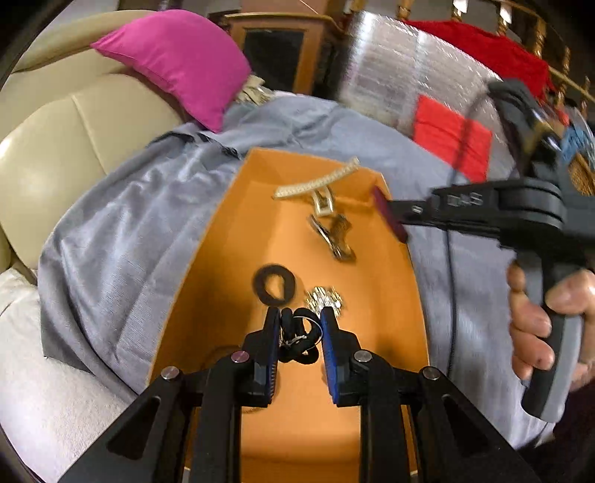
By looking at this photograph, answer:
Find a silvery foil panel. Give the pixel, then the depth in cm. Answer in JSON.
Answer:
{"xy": [402, 82], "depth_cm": 73.5}

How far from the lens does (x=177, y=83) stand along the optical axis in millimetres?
311

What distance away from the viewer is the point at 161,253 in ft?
0.789

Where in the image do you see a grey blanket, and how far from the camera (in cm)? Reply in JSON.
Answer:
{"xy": [123, 238], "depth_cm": 24.2}

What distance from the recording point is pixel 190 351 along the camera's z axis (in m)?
0.174

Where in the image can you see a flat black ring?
(273, 284)

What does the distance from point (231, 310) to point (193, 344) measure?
0.051 m

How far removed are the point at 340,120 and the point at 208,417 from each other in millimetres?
702

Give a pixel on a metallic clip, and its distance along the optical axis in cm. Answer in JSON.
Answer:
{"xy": [335, 238], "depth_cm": 27.7}

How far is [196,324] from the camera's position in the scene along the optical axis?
0.192 metres

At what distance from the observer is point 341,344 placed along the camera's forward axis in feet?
0.276

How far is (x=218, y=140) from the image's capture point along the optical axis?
1.318ft

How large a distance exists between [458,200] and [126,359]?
1.015 feet

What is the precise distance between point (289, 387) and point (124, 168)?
432 mm

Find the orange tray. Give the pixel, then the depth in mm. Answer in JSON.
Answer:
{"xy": [208, 260], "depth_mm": 212}

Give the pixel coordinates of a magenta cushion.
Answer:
[179,56]

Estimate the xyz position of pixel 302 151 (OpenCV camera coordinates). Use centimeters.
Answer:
(1.4, -24.7, 50.6)

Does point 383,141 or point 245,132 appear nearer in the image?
point 245,132

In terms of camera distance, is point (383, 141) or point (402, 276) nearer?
point (402, 276)

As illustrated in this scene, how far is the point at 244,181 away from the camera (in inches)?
11.84

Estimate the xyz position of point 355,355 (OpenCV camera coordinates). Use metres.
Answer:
(0.021, 0.036, 0.074)

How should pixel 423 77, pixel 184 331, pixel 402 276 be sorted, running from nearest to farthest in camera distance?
pixel 184 331 → pixel 402 276 → pixel 423 77

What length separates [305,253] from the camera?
267 millimetres
